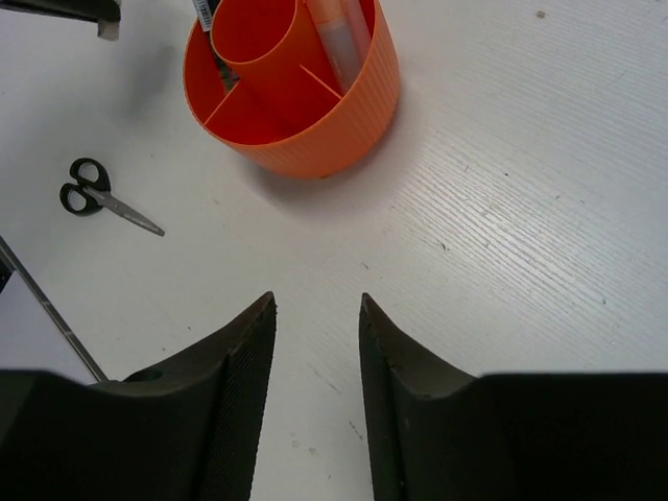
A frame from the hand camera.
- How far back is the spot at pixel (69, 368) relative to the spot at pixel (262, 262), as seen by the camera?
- 0.07 m
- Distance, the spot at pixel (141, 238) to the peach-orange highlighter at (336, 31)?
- 0.28 m
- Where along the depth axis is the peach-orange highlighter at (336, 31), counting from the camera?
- 0.25 m
